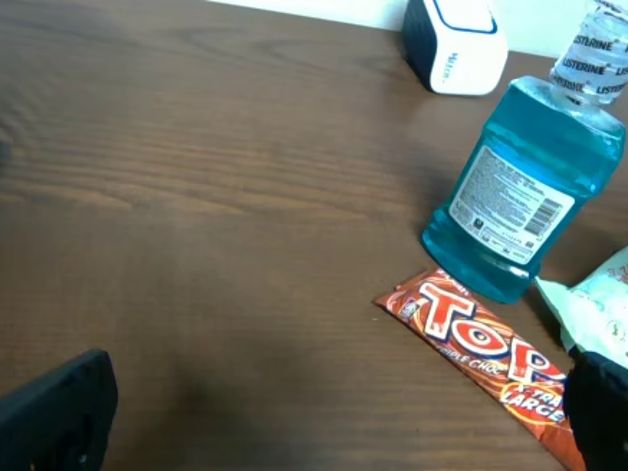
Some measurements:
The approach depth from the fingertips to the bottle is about 16.0 cm.
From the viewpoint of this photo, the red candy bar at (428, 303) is 27.3 cm away.
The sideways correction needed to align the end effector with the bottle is 10.9 cm right.
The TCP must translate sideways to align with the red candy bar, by 5.4 cm right.
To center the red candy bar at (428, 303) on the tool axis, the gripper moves 5.4 cm right and 9.5 cm down.
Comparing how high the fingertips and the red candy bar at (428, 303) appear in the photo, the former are lower.
